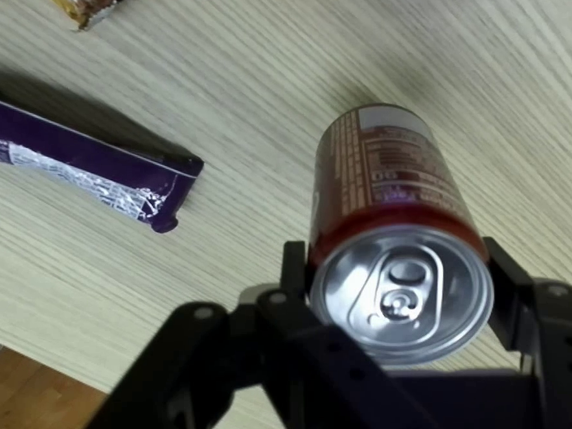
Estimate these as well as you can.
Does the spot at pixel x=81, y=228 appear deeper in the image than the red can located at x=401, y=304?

Yes

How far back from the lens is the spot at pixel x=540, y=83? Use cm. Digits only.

23.7

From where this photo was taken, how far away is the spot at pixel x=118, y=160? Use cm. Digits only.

25.0

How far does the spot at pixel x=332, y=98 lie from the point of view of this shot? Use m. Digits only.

0.250

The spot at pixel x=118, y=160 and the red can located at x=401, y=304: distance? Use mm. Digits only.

173

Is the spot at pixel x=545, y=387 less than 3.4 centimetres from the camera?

No

